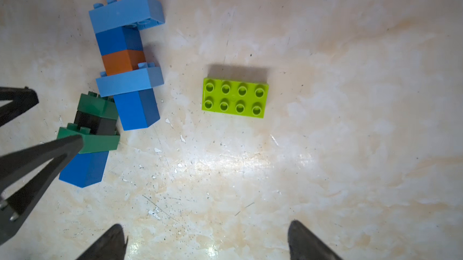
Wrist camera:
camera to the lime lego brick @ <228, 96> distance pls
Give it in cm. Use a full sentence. The estimated depth of the lime lego brick @ <228, 96> from the camera is 18.4 cm.
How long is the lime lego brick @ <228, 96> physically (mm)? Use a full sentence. The estimate for the length of the lime lego brick @ <228, 96> is 63 mm.
